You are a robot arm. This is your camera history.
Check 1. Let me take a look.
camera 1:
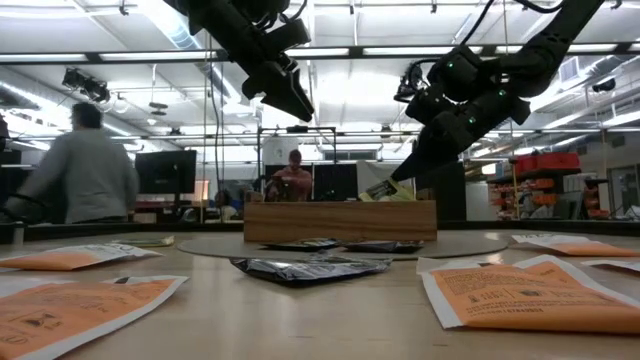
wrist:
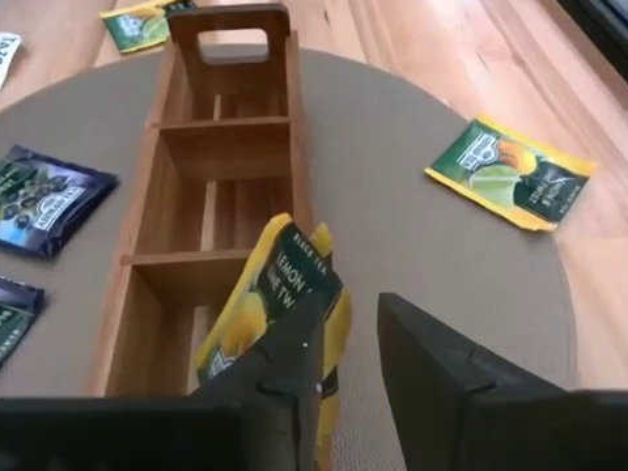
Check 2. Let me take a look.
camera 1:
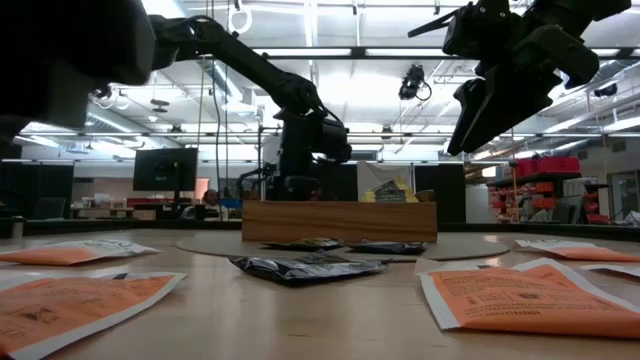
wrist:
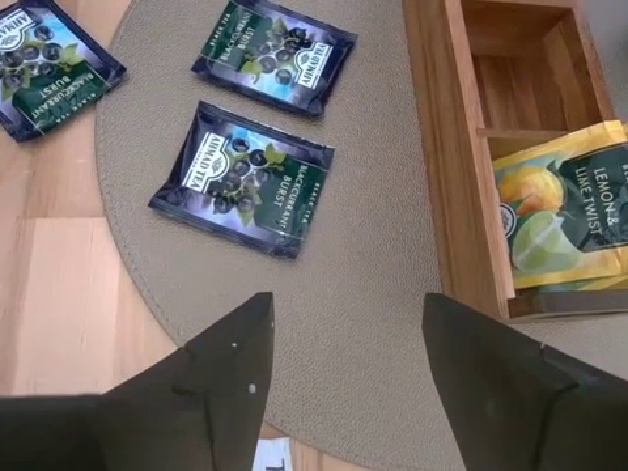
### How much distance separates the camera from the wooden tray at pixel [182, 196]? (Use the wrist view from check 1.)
I'd estimate 22.5 centimeters.

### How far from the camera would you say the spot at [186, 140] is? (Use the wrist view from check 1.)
The spot at [186, 140] sits about 21.4 centimeters away.

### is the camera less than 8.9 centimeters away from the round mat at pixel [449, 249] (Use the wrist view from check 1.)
No

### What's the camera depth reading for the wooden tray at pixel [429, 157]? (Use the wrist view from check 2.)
Roughly 23.3 centimeters.

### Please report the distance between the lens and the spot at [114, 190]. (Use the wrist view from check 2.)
21.0 centimeters, roughly.

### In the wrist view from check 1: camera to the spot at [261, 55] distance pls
Around 26.7 centimeters.

